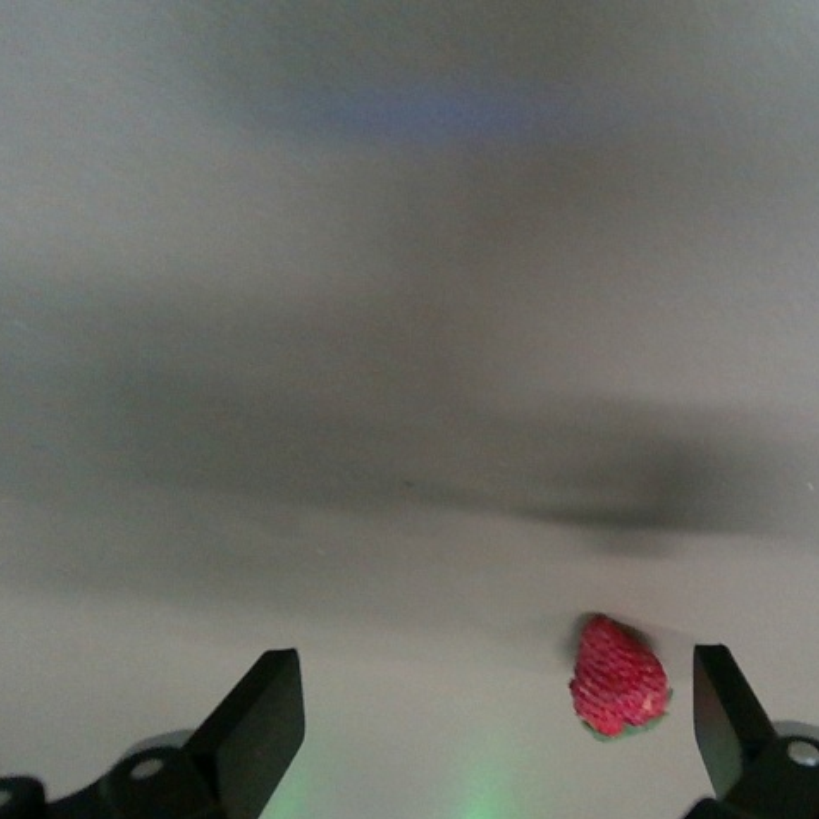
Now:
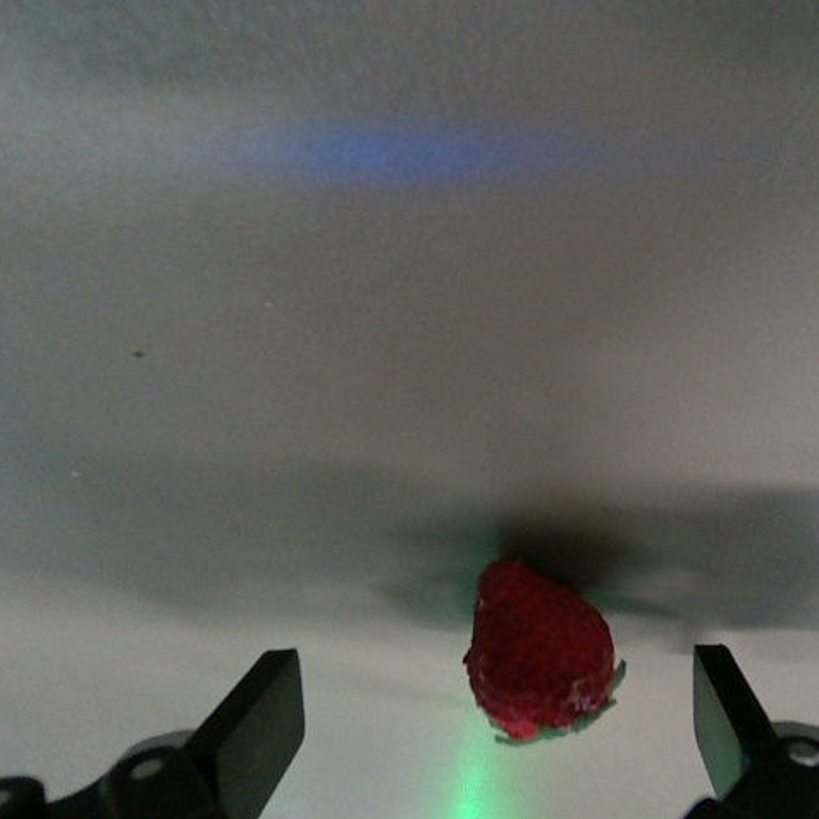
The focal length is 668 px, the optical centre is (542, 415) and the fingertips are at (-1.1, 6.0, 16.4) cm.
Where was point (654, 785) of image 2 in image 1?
[669, 778]
